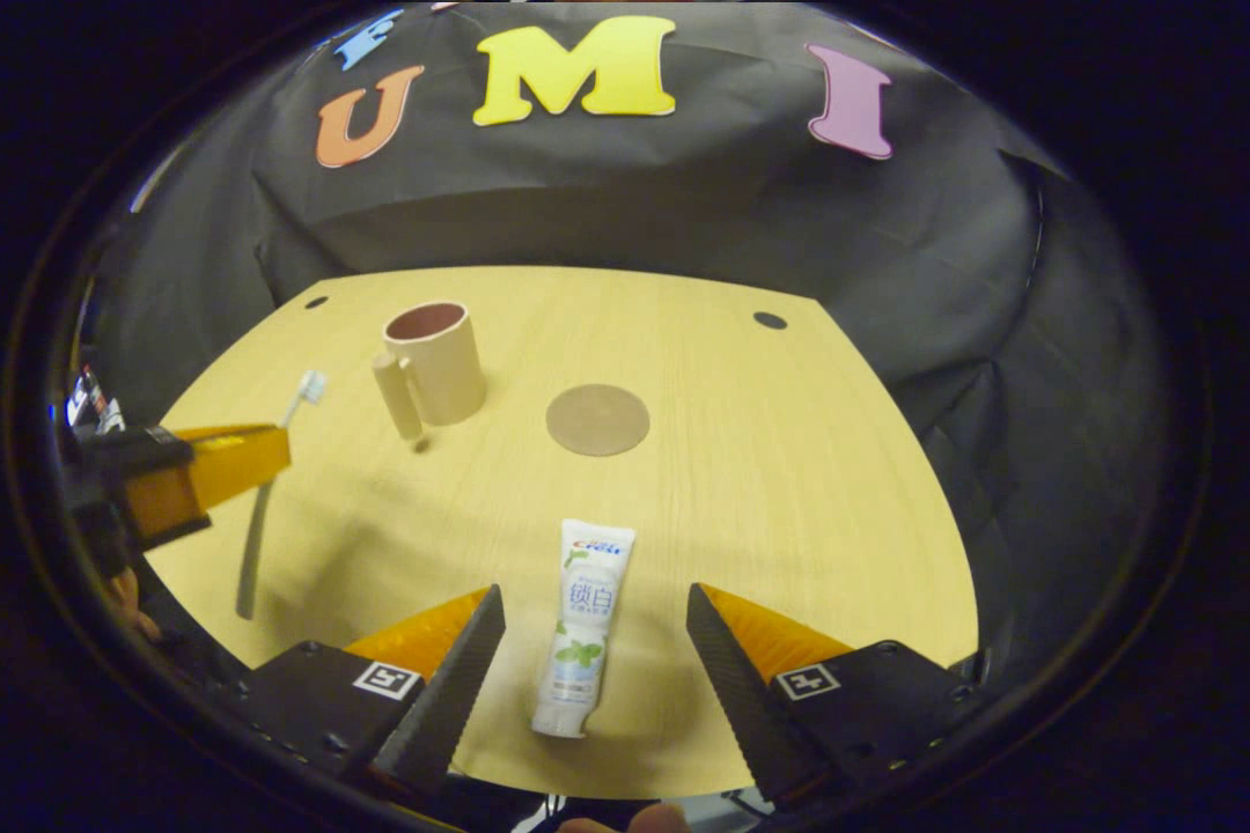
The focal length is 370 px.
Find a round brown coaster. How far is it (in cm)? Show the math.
Position in the image: (598, 420)
Endpoints: (545, 420), (649, 420)
Size in the image = 649 - 545 = 104 px
Physical size ≈ 8.8 cm
Distance from the camera = focal length · physical size / size in the image = 370 · 8.8 / 104 = 31.3 cm
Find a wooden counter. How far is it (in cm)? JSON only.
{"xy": [787, 486], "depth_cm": 26.9}
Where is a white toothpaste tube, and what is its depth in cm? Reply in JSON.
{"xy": [581, 625], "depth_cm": 16.9}
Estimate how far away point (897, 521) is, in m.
0.240
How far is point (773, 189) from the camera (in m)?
0.439
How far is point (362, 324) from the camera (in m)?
0.438
